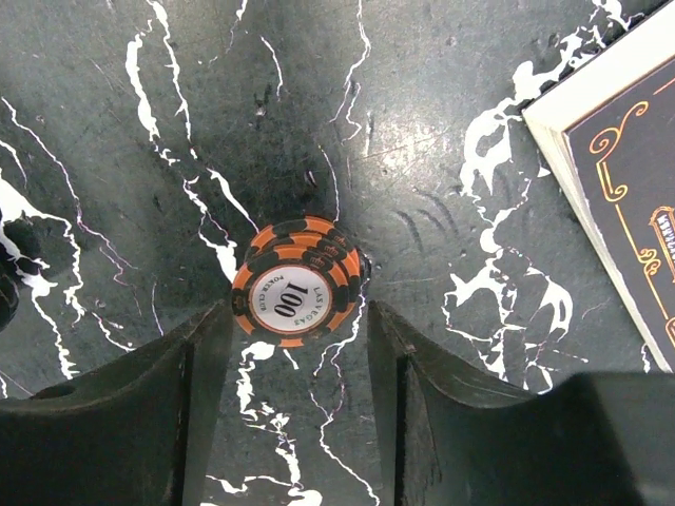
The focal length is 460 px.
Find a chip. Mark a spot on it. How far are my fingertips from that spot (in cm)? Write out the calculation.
Where the fingertips would meet: pixel (296, 312), depth ≈ 14.9 cm
Chip: pixel (292, 305), depth ≈ 14.2 cm
Forward = object depth - fingertip depth = 14.2 - 14.9 = -0.7 cm
Right of the fingertips ≈ -0.1 cm
Down from the fingertips ≈ -0.3 cm
Straight-line distance = sqrt(forward^2 + right^2 + down^2) = sqrt((-0.7)^2 + (-0.1)^2 + (-0.3)^2) = 0.8 cm
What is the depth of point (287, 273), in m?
0.137
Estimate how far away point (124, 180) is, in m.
0.140
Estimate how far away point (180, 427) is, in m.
0.094
